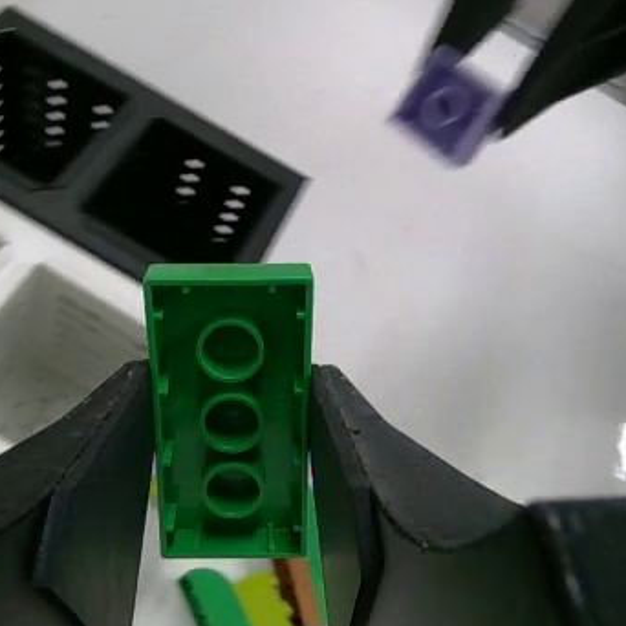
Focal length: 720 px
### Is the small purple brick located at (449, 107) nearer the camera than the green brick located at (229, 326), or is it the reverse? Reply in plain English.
For the small purple brick located at (449, 107) versus the green brick located at (229, 326), closer to the camera is the green brick.

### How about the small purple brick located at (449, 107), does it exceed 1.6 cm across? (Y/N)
Y

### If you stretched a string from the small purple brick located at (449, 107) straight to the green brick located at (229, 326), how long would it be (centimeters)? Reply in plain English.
The green brick located at (229, 326) lies at a distance from the small purple brick located at (449, 107) of about 16.5 cm.

